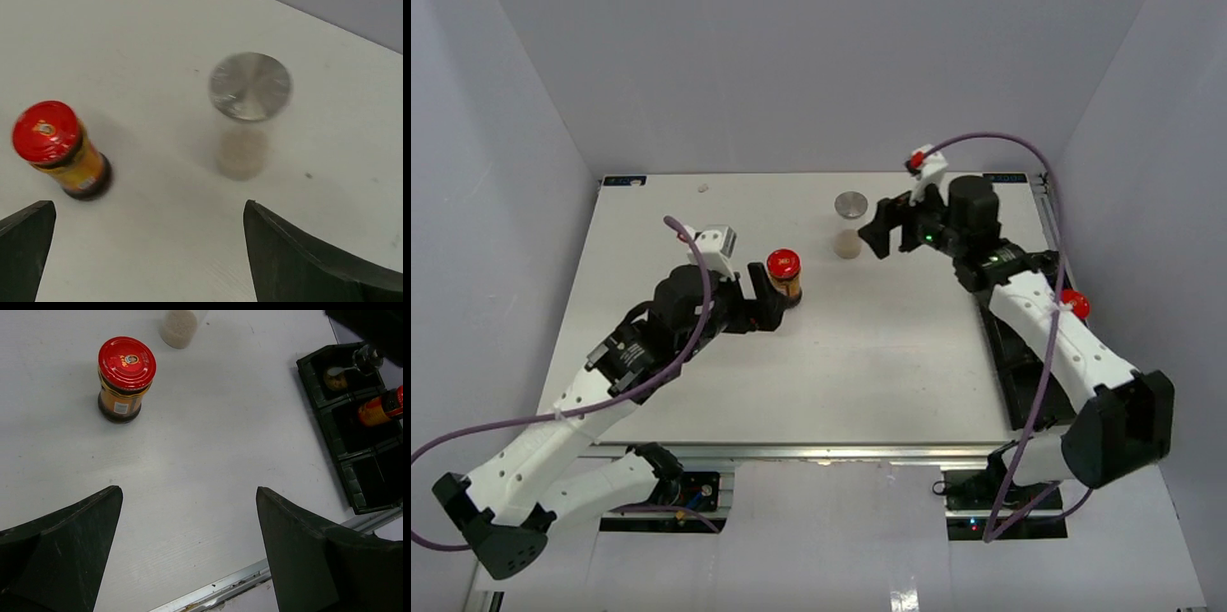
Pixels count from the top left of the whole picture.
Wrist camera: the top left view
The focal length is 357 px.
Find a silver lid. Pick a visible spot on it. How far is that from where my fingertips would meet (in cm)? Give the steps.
Where the fingertips would meet: pixel (148, 209), depth ≈ 14.9 cm
Silver lid: pixel (248, 106), depth ≈ 29.2 cm
Ahead = object depth - fingertip depth = 29.2 - 14.9 = 14.3 cm
Right of the fingertips ≈ 7.6 cm
Down from the fingertips ≈ -6.8 cm
Straight-line distance = √(ahead² + right² + down²) = √(14.3² + 7.6² + (-6.8)²) = 17.6 cm
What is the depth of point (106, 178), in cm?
44.0
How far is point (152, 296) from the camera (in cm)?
39.0
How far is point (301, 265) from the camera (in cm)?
8.8
